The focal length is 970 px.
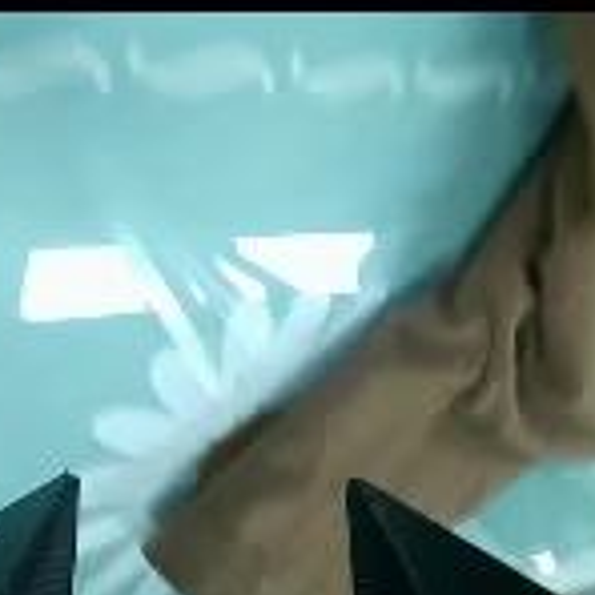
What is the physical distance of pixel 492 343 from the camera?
27.8 cm

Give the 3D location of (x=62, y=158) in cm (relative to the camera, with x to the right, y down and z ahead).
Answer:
(-4.4, -2.6, 18.0)

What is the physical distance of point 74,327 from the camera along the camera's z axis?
202 millimetres

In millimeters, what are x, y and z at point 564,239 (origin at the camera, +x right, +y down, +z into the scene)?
(70, -15, 262)

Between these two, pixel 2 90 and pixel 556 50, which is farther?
pixel 556 50

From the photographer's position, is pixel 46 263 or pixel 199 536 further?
pixel 199 536

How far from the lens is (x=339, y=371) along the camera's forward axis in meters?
0.262

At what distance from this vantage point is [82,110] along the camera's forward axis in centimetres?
17.8

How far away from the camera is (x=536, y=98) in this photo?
250 mm

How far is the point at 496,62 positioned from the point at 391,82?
1.23 inches

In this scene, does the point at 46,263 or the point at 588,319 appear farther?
the point at 588,319

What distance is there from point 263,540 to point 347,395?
4.7cm

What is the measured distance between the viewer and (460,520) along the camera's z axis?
1.108 feet

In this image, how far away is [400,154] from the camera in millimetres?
234

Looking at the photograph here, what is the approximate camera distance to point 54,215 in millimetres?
185

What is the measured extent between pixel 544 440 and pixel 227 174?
16.4 cm

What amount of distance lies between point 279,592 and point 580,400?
109 millimetres

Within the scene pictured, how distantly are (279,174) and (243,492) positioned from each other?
0.092m

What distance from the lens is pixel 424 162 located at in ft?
0.790

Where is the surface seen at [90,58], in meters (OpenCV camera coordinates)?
(-0.037, -0.043, 0.174)
